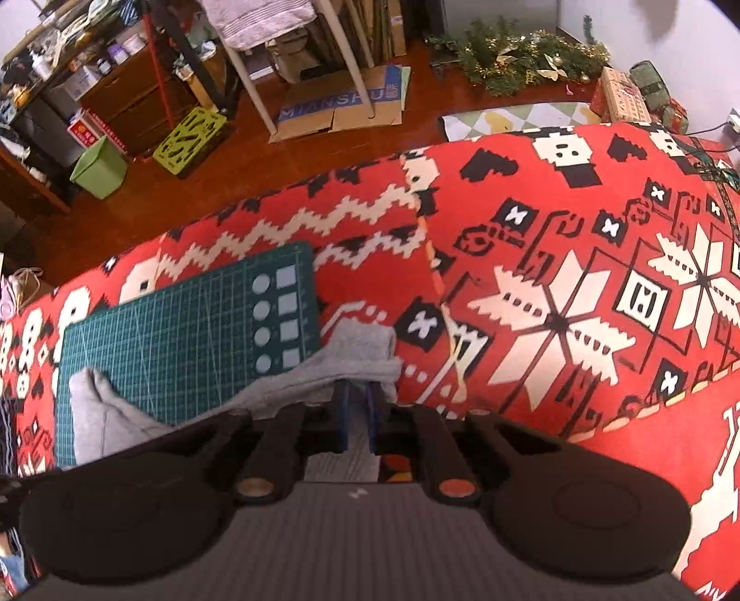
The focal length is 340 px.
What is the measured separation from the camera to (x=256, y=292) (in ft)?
0.740

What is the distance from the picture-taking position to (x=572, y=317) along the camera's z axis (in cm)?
16.7

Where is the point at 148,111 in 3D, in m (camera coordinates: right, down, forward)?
(-0.967, -0.885, 1.196)

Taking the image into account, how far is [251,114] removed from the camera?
4.020 ft

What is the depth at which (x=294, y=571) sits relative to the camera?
0.036 m

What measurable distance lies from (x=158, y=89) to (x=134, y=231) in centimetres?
64.7

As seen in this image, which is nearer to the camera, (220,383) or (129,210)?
(220,383)

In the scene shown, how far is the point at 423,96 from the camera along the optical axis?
40.01 inches

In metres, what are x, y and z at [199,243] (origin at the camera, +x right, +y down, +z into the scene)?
(-0.132, -0.049, 0.264)

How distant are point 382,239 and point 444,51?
1298 mm

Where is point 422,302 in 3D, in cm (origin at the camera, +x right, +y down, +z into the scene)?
(3.7, 0.0, 19.5)

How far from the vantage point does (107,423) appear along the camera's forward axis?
194 mm

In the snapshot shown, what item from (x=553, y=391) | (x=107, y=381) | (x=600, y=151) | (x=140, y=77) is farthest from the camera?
(x=140, y=77)

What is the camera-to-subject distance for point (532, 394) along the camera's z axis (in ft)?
0.520

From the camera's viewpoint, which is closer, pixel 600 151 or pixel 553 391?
pixel 553 391

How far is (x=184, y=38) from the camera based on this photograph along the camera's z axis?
2.895 ft

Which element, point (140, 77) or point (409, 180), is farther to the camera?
point (140, 77)

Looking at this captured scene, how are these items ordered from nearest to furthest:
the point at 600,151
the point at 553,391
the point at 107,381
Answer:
the point at 553,391 → the point at 600,151 → the point at 107,381

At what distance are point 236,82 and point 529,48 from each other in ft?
4.182

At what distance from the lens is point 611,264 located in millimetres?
170

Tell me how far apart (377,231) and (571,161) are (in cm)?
15.9

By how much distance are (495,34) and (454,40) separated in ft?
0.602

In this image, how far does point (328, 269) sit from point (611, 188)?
21.3 cm
